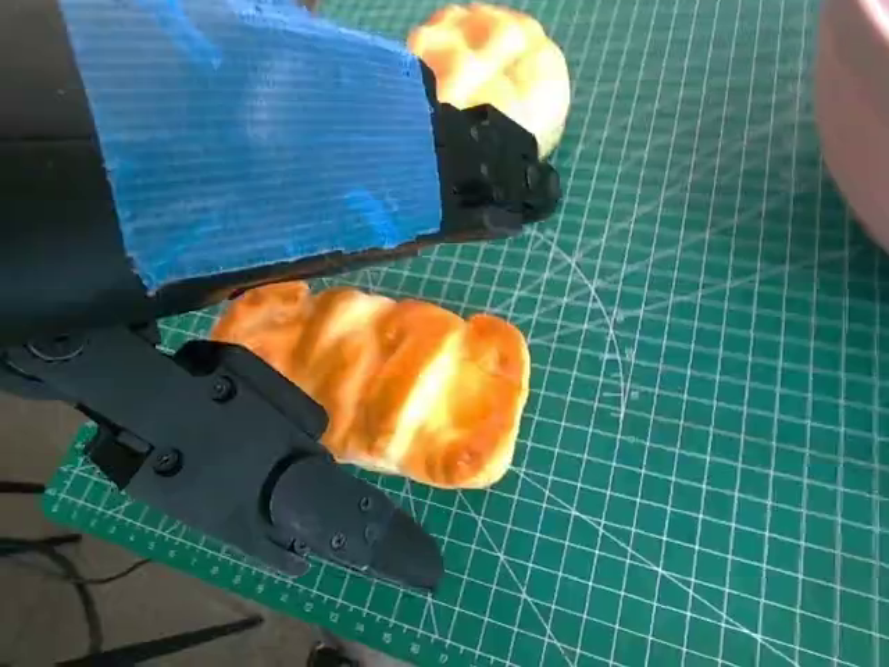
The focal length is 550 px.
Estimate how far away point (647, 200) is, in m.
0.229
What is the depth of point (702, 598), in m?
0.166
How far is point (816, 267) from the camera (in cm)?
20.4
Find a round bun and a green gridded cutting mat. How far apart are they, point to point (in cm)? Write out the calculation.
Round bun: pixel (503, 84), depth ≈ 21.6 cm
Green gridded cutting mat: pixel (695, 487), depth ≈ 17.9 cm
Gap in the image plane ≈ 16.2 cm
Depth gap = 21.6 − 17.9 = 3.7 cm
Straight-line distance = √(gap in the image plane² + depth gap²) = √(16.2² + 3.7²) = 16.6 cm
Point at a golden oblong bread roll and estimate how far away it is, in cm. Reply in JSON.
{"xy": [382, 380], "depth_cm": 16.8}
